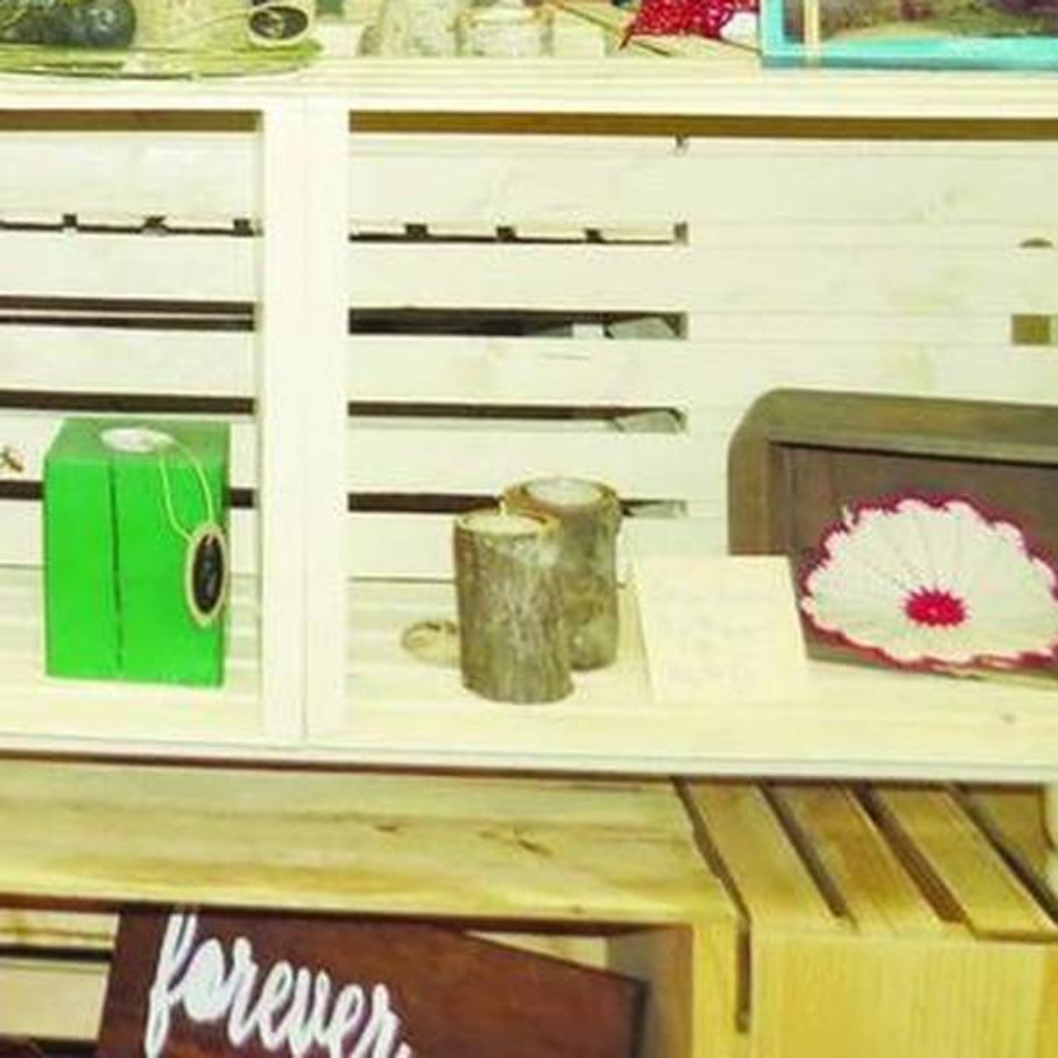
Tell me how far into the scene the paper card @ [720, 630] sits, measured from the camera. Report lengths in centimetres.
approximately 139.5 cm
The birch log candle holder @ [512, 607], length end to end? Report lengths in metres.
approximately 0.089 m
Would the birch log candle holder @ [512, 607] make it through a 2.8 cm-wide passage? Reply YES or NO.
NO
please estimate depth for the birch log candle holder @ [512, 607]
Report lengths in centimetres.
approximately 134.8 cm
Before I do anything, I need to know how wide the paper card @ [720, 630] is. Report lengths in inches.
approximately 3.6 in
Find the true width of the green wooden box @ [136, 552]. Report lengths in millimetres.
approximately 85 mm
